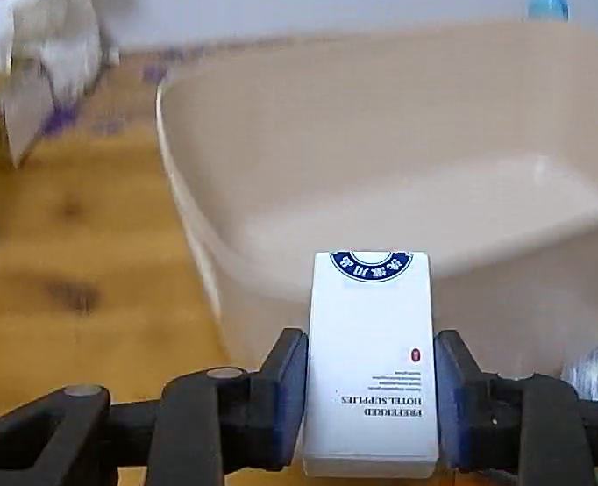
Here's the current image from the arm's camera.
- Find the real distance, not the image one, between the white box at pixel (x=372, y=362) and the spot at pixel (x=466, y=268). Use centimetres. No need to be exact. Say it as you would aloud.
- Eight centimetres
- Which is nearest the camera out of the spot at pixel (x=491, y=426) and the round wooden table at pixel (x=21, y=283)?
- The spot at pixel (x=491, y=426)
- What distance separates the beige basket at pixel (x=459, y=108) from the round wooden table at pixel (x=21, y=283)? Use centimetres. No need to be exact. Say it as you would aloud.
- Thirty-one centimetres
- the spot at pixel (x=286, y=150) vs the white box at pixel (x=372, y=362), which is further away
- The spot at pixel (x=286, y=150)
- Depth of the spot at pixel (x=138, y=283) from the viewer? Use centimetres. No need to be exact. Say it as you would aloud.
- Thirty-nine centimetres
- How long would a straight line from the spot at pixel (x=153, y=5) to the spot at pixel (x=138, y=283) be? Use centimetres. No need to be exact. Say it as you would aloud.
- Forty centimetres
